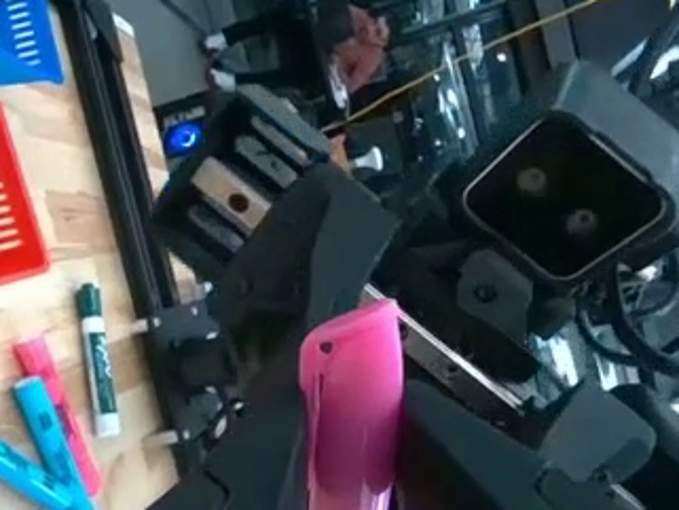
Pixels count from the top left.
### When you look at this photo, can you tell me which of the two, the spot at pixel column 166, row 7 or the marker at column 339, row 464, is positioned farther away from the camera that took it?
The spot at pixel column 166, row 7

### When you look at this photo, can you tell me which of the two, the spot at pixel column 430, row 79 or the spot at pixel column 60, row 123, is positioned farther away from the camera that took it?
The spot at pixel column 430, row 79

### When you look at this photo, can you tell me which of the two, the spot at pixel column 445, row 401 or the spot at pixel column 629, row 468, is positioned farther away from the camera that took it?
The spot at pixel column 629, row 468

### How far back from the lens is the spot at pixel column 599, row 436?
18.5 cm

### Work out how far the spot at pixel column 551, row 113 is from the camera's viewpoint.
18.9 cm

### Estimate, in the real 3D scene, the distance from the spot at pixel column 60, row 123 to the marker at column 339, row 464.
56.4 cm

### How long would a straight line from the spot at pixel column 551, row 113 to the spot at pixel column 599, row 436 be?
8.7 cm

